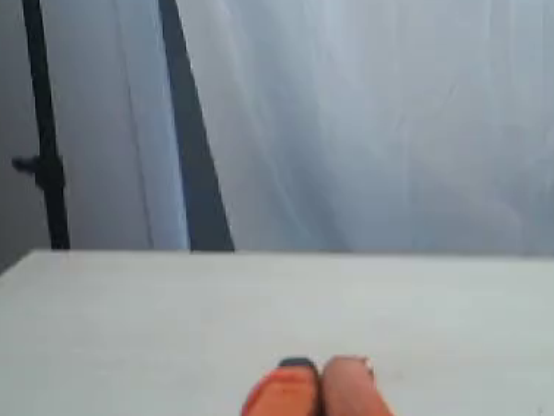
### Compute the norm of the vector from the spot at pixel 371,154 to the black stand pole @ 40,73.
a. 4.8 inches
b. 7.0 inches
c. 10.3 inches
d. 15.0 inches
d.

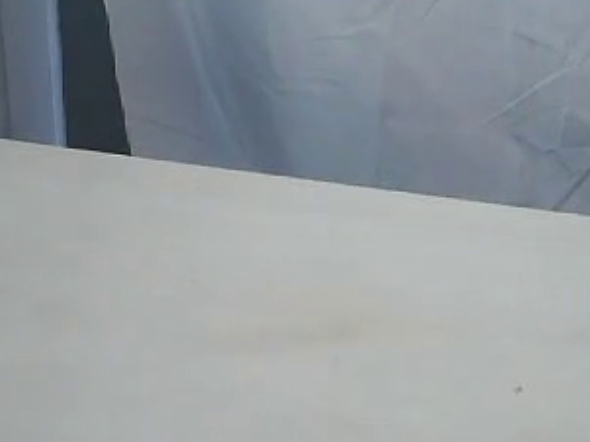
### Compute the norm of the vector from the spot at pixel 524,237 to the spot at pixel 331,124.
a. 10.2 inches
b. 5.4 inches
a.

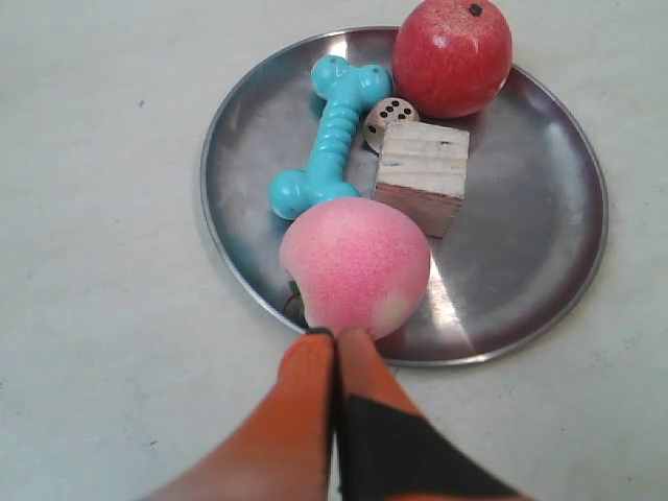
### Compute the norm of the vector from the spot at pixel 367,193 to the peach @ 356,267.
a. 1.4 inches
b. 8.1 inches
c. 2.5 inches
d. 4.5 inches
d.

